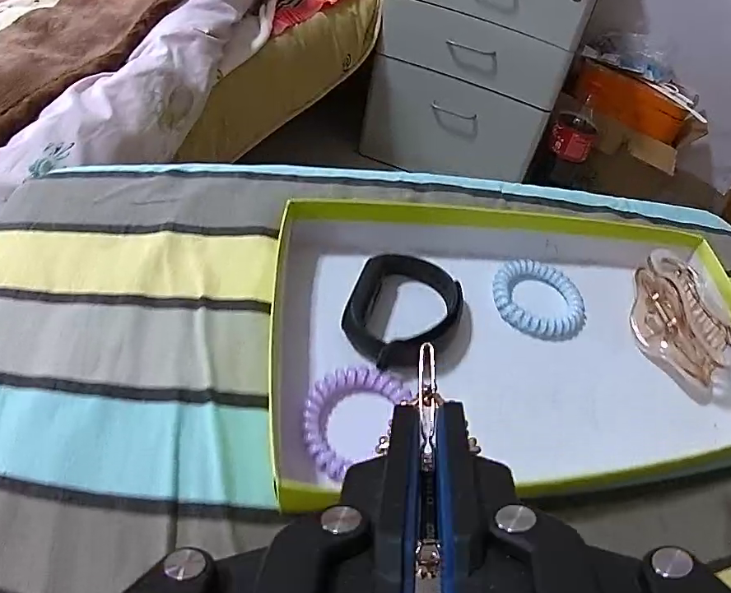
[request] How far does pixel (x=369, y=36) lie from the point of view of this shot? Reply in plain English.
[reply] The depth is 92.7 centimeters.
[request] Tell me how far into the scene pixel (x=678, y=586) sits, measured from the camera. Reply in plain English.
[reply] That's 5.4 centimeters.
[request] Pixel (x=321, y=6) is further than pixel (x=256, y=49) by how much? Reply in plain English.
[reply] Pixel (x=321, y=6) is farther by 11.6 centimeters.
